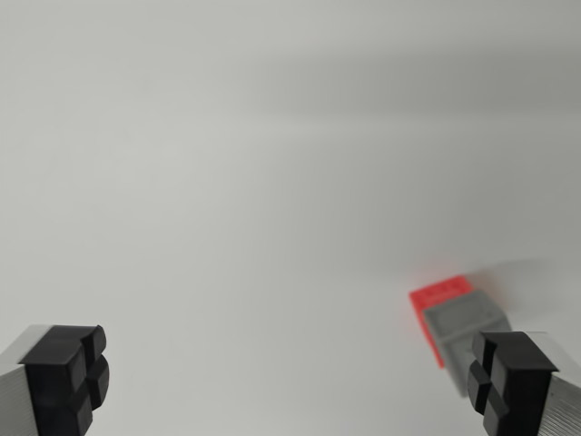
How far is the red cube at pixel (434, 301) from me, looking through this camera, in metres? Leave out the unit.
0.421
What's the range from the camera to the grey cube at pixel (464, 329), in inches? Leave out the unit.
13.8
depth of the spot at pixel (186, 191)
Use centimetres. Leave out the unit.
43.5
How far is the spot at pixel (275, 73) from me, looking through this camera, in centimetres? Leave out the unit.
40.6
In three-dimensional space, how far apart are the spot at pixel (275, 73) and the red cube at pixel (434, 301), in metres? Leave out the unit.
0.250
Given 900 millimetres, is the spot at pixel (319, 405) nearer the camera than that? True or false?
True.
